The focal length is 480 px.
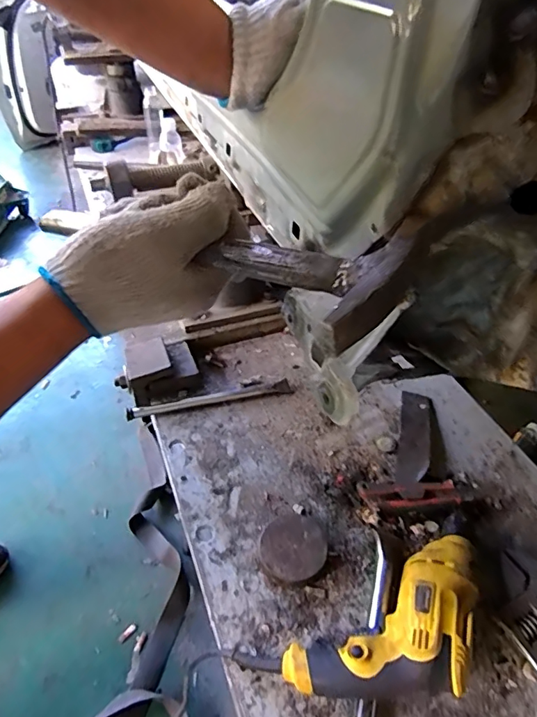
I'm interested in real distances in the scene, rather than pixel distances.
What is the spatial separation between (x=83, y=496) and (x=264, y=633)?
83.1 cm

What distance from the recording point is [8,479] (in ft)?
4.089

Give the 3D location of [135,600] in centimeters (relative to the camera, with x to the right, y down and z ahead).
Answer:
(-28.9, 52.8, 105.0)

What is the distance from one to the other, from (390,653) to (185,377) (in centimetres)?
47.6

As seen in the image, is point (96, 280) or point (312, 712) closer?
point (96, 280)

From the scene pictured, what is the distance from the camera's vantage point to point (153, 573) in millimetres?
1088

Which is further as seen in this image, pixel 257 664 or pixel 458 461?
pixel 458 461

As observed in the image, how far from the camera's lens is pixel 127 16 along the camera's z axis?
33.9cm

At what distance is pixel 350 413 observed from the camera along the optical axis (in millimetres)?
268

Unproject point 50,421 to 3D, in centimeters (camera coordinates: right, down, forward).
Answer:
(-63.8, 18.4, 140.7)

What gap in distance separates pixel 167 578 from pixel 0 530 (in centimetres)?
41.0

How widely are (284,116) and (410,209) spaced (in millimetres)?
151

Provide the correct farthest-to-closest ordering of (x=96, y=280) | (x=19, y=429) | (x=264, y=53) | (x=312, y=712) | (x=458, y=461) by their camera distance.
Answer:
(x=19, y=429) → (x=458, y=461) → (x=312, y=712) → (x=264, y=53) → (x=96, y=280)

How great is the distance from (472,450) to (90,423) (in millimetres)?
1066

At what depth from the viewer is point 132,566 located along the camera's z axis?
110.0 cm

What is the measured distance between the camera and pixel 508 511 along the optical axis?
0.641 meters

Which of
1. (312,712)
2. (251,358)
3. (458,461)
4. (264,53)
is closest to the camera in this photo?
(264,53)

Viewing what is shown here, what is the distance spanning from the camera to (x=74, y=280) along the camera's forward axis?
11.36 inches

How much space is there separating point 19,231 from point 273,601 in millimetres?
2148

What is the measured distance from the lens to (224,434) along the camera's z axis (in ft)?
2.390

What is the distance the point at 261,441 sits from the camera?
71.5 centimetres

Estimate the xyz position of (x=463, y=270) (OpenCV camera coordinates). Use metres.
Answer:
(0.119, -0.054, 0.294)

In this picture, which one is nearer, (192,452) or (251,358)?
(192,452)
